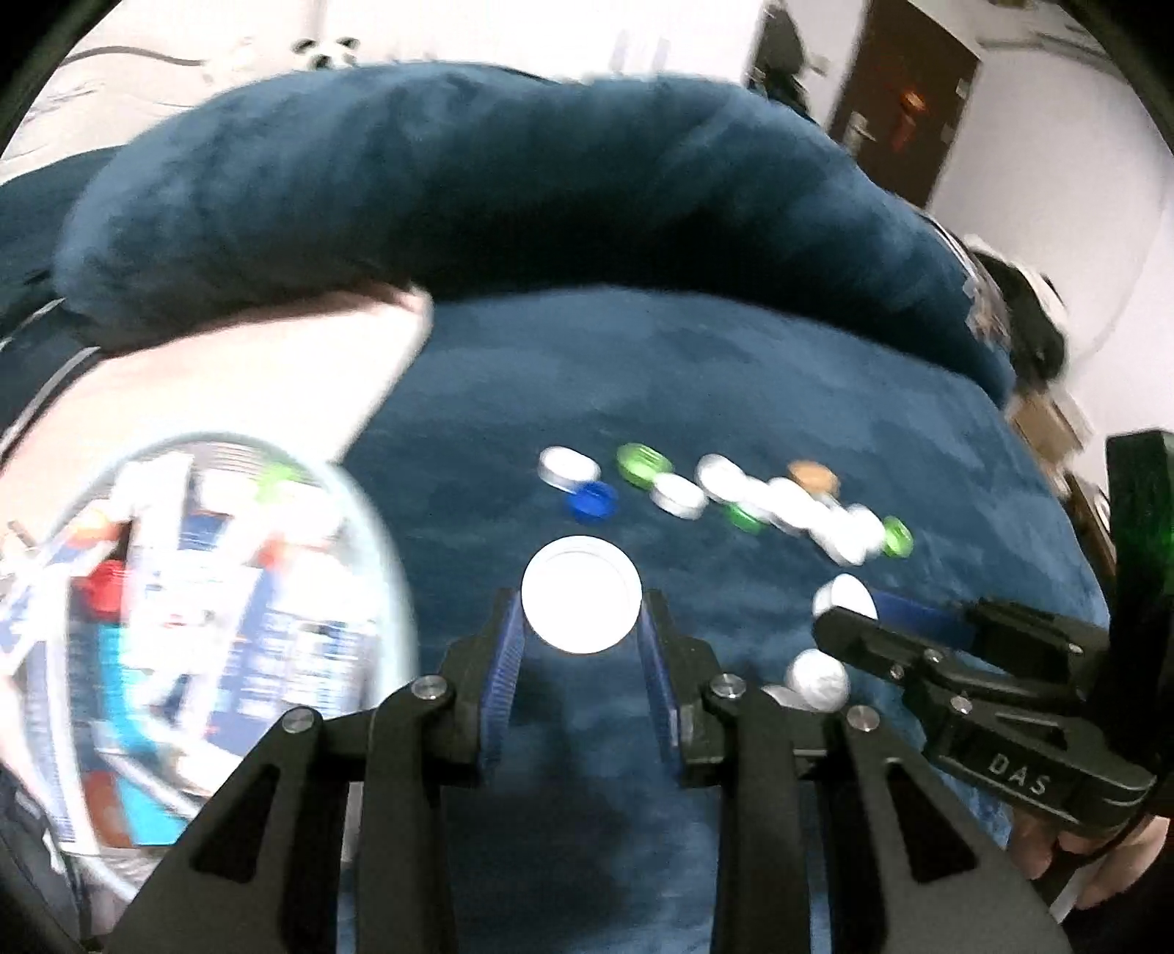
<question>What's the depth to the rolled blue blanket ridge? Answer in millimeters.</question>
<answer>355 mm</answer>
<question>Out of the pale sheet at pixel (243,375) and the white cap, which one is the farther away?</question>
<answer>the pale sheet</answer>
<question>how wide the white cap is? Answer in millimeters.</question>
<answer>33 mm</answer>
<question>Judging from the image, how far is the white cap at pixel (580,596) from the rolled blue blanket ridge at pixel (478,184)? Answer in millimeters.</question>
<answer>412 mm</answer>
